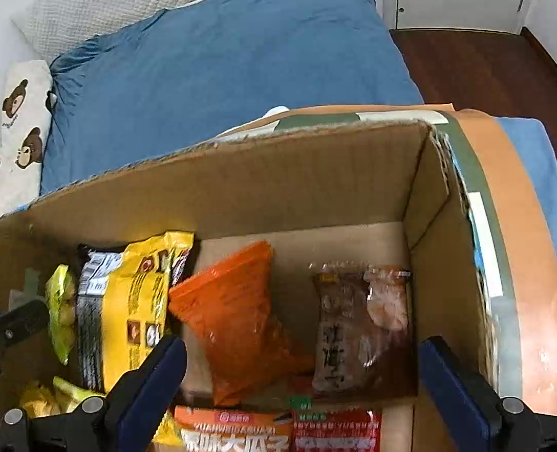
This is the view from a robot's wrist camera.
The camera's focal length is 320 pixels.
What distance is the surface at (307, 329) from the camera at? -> 19.6 centimetres
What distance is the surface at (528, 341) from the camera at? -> 14.9 centimetres
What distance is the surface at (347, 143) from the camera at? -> 12.6 centimetres
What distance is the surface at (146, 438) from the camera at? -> 7.0 centimetres
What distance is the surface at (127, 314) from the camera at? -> 19.6 centimetres
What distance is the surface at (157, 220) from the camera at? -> 19.9 centimetres
